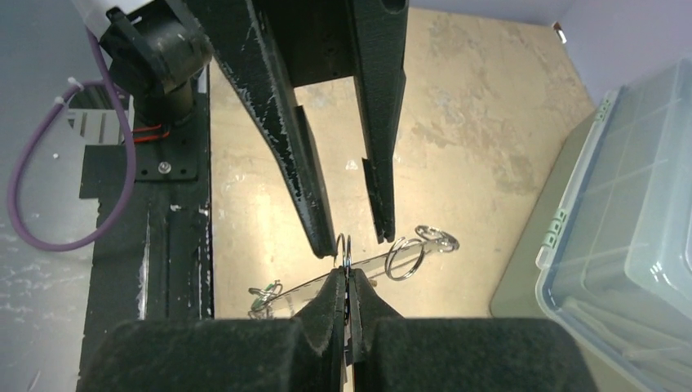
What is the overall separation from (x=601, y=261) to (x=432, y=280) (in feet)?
0.61

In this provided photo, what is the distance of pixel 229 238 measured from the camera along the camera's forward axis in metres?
0.40

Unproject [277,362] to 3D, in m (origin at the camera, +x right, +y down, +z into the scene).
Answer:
(-0.007, 0.015, 0.032)

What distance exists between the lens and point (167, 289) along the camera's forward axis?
360mm

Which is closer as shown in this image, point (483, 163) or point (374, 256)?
point (374, 256)

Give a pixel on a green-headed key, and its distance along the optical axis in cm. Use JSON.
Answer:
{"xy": [263, 295], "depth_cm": 37.7}

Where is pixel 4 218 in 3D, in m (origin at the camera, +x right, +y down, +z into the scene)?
(-0.341, 0.017, 0.344)

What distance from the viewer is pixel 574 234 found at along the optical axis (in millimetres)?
376

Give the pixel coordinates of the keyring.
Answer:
(390, 266)

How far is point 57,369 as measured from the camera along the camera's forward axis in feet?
1.01

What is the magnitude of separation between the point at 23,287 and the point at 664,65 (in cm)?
79.9

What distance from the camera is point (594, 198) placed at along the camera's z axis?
0.39 metres

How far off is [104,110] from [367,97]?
0.43m

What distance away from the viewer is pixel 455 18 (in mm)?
690

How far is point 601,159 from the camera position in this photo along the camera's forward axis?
1.434ft

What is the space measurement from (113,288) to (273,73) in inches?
13.45

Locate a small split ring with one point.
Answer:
[343,247]

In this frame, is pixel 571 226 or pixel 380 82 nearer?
pixel 380 82

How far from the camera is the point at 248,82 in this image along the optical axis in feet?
0.34
